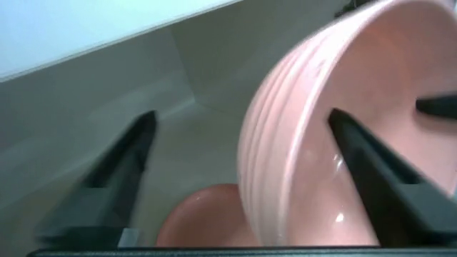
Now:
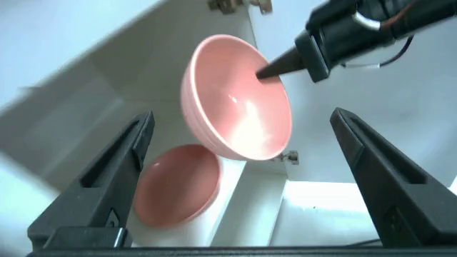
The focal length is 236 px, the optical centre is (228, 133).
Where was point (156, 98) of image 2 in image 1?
[227, 110]
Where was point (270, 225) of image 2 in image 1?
out of view
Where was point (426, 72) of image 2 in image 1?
out of view
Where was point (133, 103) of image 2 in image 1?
[202, 108]
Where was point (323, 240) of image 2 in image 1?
out of view
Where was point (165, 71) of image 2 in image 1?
[245, 84]
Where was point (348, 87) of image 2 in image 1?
out of view
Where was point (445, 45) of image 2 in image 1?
out of view
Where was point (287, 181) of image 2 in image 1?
out of view
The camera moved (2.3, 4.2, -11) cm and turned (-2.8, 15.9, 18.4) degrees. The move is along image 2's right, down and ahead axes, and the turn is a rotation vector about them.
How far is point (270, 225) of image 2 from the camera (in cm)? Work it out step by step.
In image 1: out of view, so can't triangulate
Depth by eye ≈ 62.1 cm
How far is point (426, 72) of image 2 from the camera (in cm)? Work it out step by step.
In image 1: out of view, so can't triangulate
Depth by eye ≈ 39.1 cm
